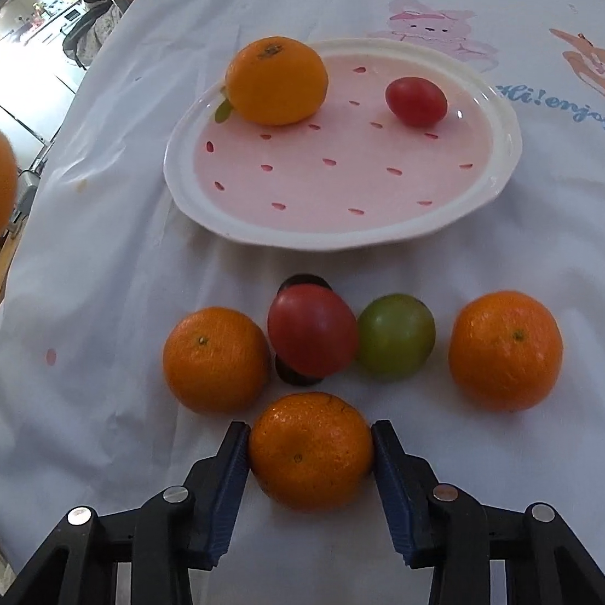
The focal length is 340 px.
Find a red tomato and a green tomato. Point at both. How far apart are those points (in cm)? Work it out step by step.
Red tomato: at (310, 325), depth: about 10.8 cm
Green tomato: at (398, 330), depth: about 11.4 cm
Gap across the image: about 3.1 cm
Depth gap = 11.4 - 10.8 = 0.6 cm
Straight-line distance = sqrt(gap across the image^2 + depth gap^2) = sqrt(3.1^2 + 0.6^2) = 3.2 cm
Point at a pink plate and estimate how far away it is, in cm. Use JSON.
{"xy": [350, 177], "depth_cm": 16.3}
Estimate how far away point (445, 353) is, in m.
0.125
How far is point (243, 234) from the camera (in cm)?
13.5
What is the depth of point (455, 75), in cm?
14.8
